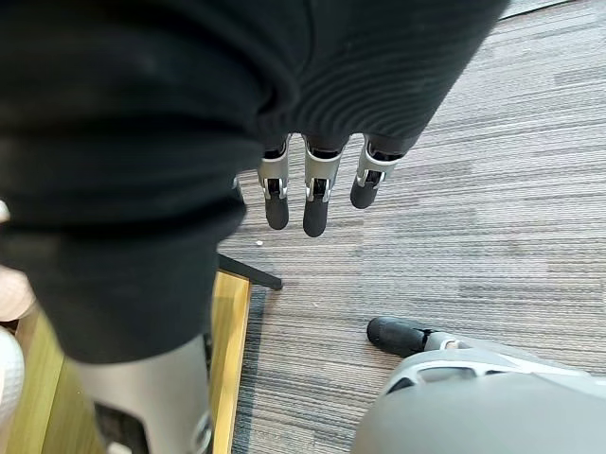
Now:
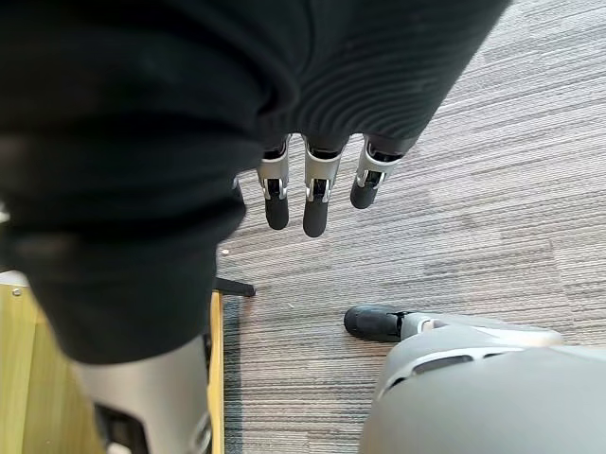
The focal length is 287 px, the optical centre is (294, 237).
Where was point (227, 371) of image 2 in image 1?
[246, 357]
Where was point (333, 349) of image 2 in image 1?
[352, 355]
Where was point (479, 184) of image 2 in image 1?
[532, 211]
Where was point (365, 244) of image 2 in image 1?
[400, 255]
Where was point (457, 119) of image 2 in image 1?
[517, 140]
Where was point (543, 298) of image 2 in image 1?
[584, 340]
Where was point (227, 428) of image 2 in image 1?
[238, 412]
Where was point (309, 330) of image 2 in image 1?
[330, 332]
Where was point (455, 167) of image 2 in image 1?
[508, 190]
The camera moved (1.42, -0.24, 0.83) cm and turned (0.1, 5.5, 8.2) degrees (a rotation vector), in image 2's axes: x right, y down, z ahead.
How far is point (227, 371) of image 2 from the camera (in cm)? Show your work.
In image 1: (246, 357)
Lens distortion: small
Corrected for the turn = (246, 357) rotated by (-0.1, -5.5, -8.2) degrees = (235, 367)
Shift in x = 235 - 227 = 8 px, too small to triangulate
Depth by eye ≈ 62.1 cm
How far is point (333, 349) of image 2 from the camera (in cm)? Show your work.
In image 1: (352, 355)
Lens distortion: small
Corrected for the turn = (352, 355) rotated by (-0.1, -5.5, -8.2) degrees = (340, 346)
Shift in x = 340 - 333 = 7 px, too small to triangulate
Depth by eye ≈ 55.8 cm
